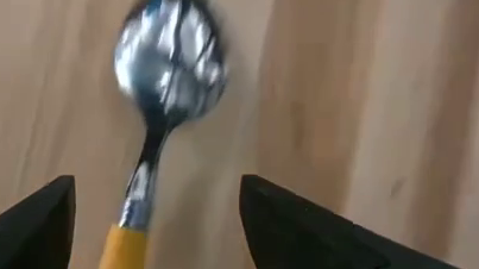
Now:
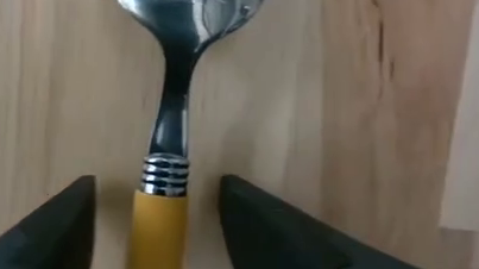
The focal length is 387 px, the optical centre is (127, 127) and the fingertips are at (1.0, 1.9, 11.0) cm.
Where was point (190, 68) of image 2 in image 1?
[165, 134]
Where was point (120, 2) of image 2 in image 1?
[118, 80]
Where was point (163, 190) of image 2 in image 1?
[132, 224]
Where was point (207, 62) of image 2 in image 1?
[176, 138]
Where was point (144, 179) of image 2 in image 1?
[118, 215]
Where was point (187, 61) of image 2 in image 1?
[163, 127]
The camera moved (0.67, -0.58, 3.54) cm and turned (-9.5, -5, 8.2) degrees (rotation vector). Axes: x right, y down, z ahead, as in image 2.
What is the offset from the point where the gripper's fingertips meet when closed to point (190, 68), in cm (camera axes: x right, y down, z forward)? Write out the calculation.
Match in image 1: (165, 134)
Lens distortion: small
Corrected for the turn = (165, 134) rotated by (9.5, 5, -8.2) degrees = (196, 61)
Parallax in y = 61 - 68 = -7 px, too small to triangulate
Estimated depth ≈ 9.5 cm
Right of the camera = (x - centre x) · depth / focal length = (190 - 127) · 9.5 / 387 = 1.5 cm
Down from the camera = (y - centre y) · depth / focal length = (68 - 127) · 9.5 / 387 = -1.4 cm
From the fingertips = (right, down, depth) - fingertips = (1.5, -1.4, 9.5) - (1.0, 1.9, 11.0) = (0.5, -3.3, -1.5) cm
If I closed now, would that point be between the fingertips? no
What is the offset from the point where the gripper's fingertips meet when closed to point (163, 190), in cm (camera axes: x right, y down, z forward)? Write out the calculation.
Match in image 1: (132, 224)
Lens distortion: small
Corrected for the turn = (132, 224) rotated by (9.5, 5, -8.2) degrees = (174, 154)
Parallax in y = 154 - 190 = -36 px
Pixels from centre = 154 - 127 = 27 px
Depth = (focal length · move down - pixels from centre · move ahead) / parallax = (387 · (-0.58) - 27 · 3.54) / (-36) = (-224.46 - 95.58) / (-36) = -320.04 / (-36) = 8.9 cm
Right of the camera = (x - centre x) · depth / focal length = (163 - 127) · 8.9 / 387 = 0.8 cm
Down from the camera = (y - centre y) · depth / focal length = (190 - 127) · 8.9 / 387 = 1.4 cm
From the fingertips = (right, down, depth) - fingertips = (0.8, 1.4, 8.9) - (1.0, 1.9, 11.0) = (-0.2, -0.5, -2.1) cm
If I closed now, would that point be between the fingertips? maybe
